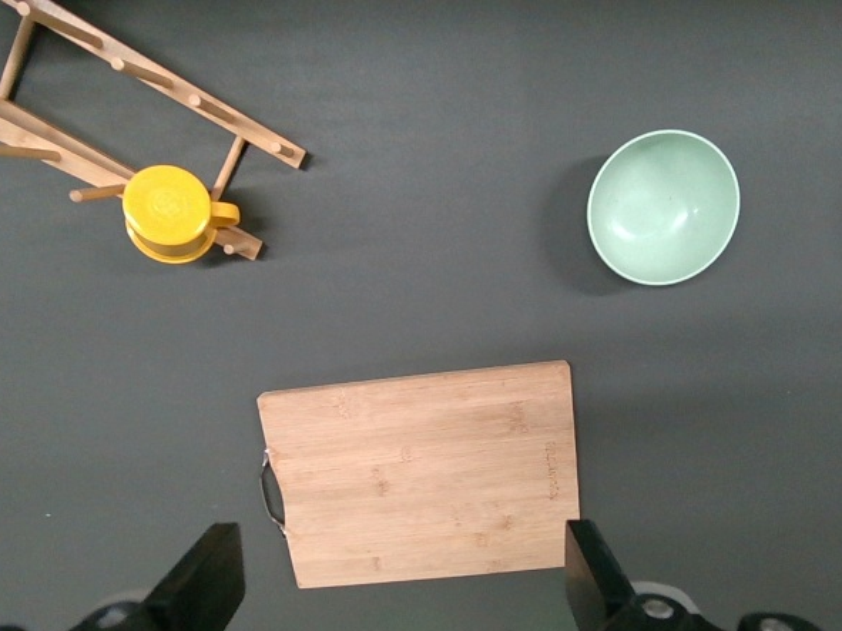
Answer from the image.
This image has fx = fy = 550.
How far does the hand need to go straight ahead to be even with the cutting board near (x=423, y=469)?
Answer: Around 426 millimeters
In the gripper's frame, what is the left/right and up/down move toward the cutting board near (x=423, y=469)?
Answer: Left by 8 millimeters, down by 107 millimeters
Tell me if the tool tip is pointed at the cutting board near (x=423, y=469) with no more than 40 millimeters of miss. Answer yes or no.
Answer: No
